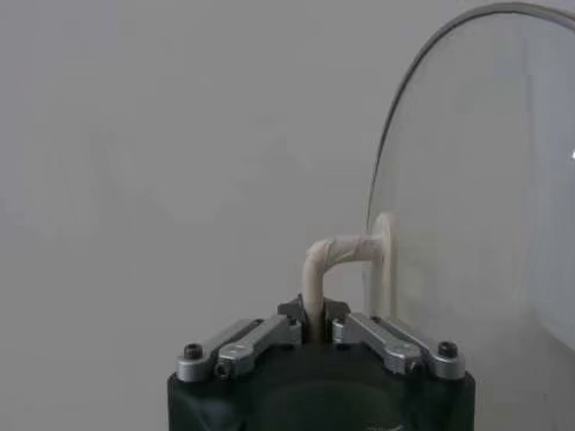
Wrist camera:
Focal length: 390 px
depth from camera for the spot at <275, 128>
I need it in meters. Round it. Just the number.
0.54
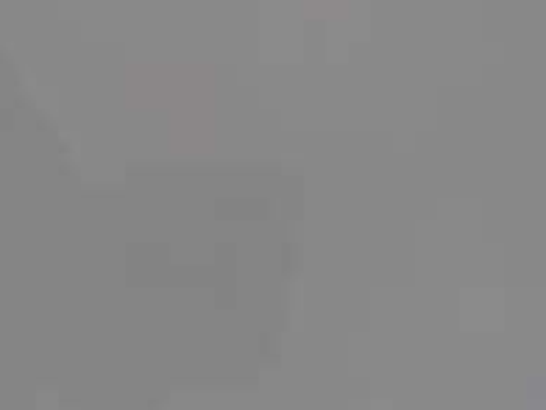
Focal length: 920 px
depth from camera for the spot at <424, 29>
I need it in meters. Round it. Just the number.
0.69
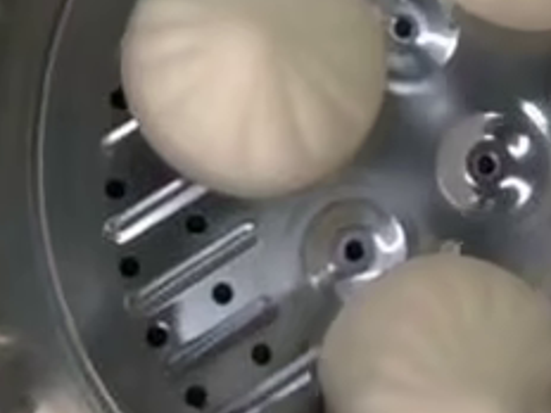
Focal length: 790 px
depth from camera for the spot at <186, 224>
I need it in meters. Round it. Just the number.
0.26
